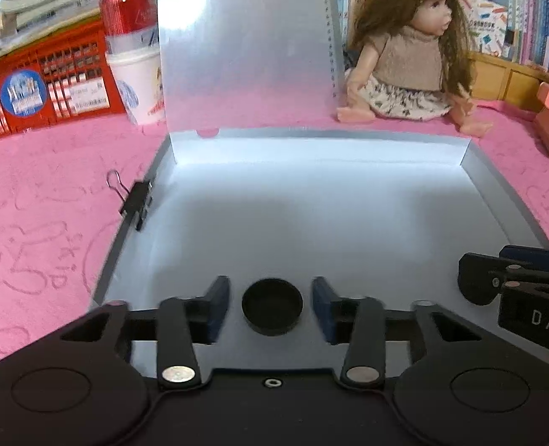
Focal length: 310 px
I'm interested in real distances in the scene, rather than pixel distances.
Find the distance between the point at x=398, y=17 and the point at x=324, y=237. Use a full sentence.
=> distance from the point at x=398, y=17 to the point at x=324, y=237 is roughly 29 cm
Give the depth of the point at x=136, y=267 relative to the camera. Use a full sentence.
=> The camera is separated from the point at x=136, y=267 by 19 cm.
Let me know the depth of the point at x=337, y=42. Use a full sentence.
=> The z-distance from the camera to the point at x=337, y=42 is 35 cm.
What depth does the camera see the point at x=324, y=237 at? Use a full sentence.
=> The point at x=324, y=237 lies at roughly 22 cm from the camera.
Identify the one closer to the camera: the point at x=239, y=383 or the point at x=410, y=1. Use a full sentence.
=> In the depth comparison of the point at x=239, y=383 and the point at x=410, y=1, the closer one is the point at x=239, y=383.
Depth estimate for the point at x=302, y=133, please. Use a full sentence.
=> The point at x=302, y=133 is at a depth of 27 cm.
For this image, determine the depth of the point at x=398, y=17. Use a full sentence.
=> From where the picture was taken, the point at x=398, y=17 is about 29 cm away.
